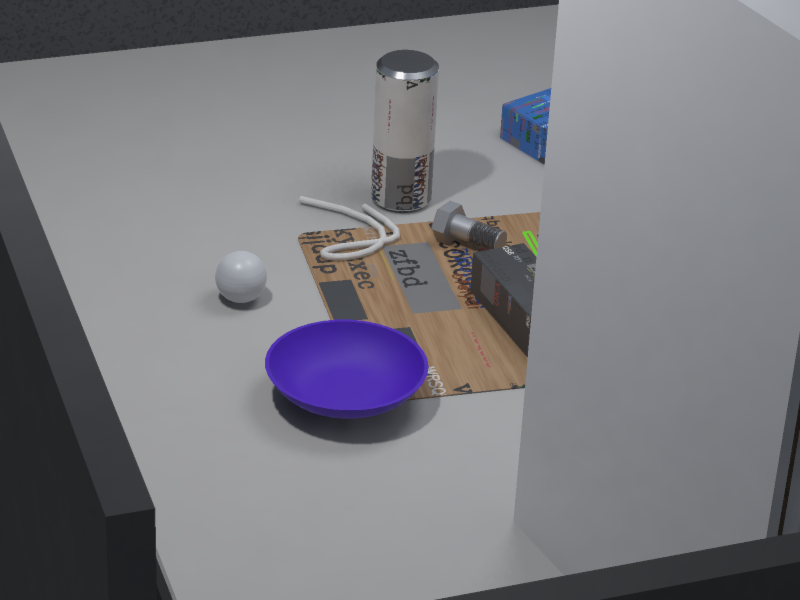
Q: From the point at (728, 318), how far is the bowl near (346, 368) in metres? Answer in JSON.
A: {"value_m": 0.5}
Q: How far does the camera sit from the point at (728, 318) in metres? Answer in JSON.
A: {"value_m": 1.3}
Q: Report the depth value at the ball near (241, 276). Give it in metres. Answer in JSON.
A: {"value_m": 1.8}
Q: Is it more than 0.57 metres from the camera to the point at (720, 567)? Answer in JSON.
A: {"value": true}
